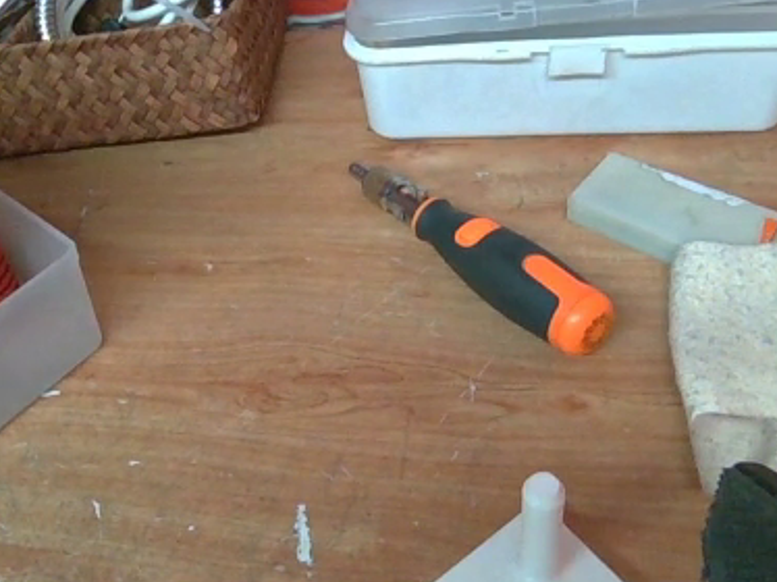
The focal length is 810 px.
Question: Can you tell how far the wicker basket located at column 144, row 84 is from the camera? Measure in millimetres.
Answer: Close to 519 millimetres.

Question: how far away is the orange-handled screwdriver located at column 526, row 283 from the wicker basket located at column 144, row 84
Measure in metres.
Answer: Approximately 0.278 metres.

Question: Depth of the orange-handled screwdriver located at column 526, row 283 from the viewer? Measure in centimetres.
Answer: About 37.9 centimetres from the camera.

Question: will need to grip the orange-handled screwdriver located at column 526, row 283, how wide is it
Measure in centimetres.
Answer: About 3.1 centimetres, judging by the image.

